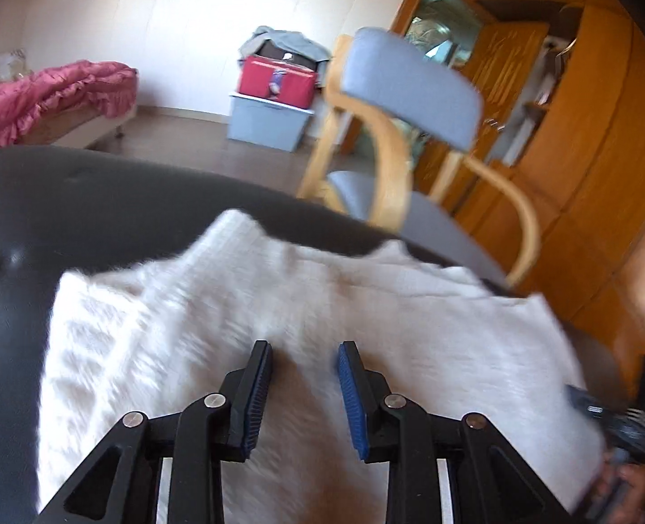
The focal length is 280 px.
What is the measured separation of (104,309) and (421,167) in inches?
110.57

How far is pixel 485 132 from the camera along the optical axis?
1618 millimetres

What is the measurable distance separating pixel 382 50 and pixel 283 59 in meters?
1.26

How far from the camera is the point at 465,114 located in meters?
0.64

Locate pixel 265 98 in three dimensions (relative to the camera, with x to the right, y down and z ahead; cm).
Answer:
(-35.5, -107.8, 155.7)

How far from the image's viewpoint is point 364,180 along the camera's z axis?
67.9 cm

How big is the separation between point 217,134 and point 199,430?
211.6 cm

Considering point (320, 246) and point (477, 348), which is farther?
point (320, 246)

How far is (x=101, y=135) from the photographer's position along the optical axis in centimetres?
100.5

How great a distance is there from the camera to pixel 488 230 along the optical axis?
4.208 feet

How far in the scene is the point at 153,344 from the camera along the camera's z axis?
3.82 inches

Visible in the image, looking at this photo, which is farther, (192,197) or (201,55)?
(201,55)

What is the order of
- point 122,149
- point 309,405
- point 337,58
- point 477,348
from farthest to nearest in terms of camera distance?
1. point 122,149
2. point 337,58
3. point 477,348
4. point 309,405

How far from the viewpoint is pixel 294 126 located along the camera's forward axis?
1.75 metres

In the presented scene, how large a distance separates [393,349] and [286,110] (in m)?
1.85

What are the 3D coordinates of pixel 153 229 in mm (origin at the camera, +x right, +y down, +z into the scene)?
(-134, -27, 191)

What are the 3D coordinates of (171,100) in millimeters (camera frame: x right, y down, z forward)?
(-1229, -1377, 1773)

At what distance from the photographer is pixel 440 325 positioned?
0.599 ft

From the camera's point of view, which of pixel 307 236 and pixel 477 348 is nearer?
pixel 477 348

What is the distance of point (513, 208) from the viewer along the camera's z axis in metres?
1.12

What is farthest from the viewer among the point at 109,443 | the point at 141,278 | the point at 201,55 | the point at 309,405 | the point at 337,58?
the point at 201,55

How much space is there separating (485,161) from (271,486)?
2192 millimetres

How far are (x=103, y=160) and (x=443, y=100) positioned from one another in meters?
0.76
